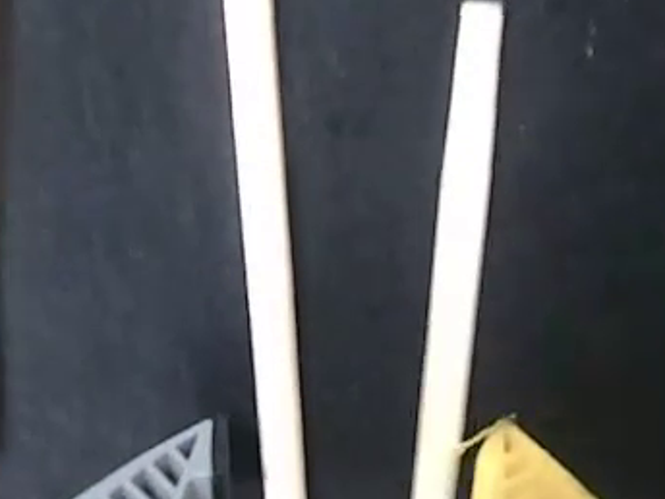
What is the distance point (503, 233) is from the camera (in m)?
0.117

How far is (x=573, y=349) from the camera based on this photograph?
0.120 meters

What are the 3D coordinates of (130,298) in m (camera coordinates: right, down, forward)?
(-0.028, 0.007, 0.120)

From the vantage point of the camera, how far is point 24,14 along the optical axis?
111 millimetres

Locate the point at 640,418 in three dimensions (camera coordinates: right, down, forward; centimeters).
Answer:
(4.2, 2.3, 12.2)

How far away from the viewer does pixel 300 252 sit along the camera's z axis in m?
0.118

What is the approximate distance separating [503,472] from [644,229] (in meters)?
0.036

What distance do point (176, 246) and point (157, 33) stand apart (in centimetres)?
2.7

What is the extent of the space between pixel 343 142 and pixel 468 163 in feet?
0.053

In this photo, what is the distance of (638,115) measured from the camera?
11.3 cm

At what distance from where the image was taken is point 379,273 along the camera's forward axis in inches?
4.67

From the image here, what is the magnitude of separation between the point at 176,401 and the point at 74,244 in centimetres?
2.6

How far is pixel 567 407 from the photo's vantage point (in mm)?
122

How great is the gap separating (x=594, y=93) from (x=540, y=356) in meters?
0.035

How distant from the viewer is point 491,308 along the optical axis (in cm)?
11.9

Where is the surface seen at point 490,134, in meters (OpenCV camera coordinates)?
(0.020, -0.014, 0.114)

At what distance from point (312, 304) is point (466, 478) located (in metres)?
0.034

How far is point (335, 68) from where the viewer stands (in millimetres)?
112
